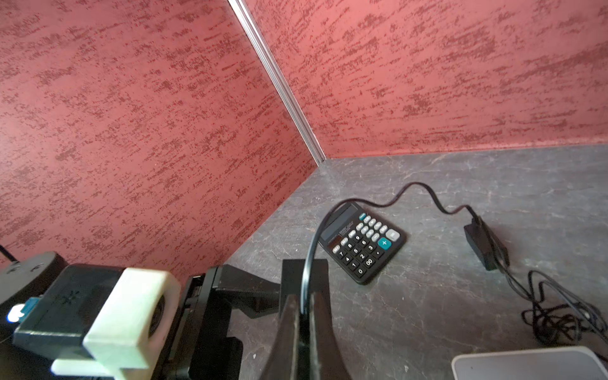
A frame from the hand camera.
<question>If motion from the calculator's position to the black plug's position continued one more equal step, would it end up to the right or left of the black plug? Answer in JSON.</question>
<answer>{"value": "right"}</answer>
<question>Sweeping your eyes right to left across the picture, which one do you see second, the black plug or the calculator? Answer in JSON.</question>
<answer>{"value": "the calculator"}</answer>
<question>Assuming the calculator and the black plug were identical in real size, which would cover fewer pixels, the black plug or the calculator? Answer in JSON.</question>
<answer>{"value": "the calculator"}</answer>
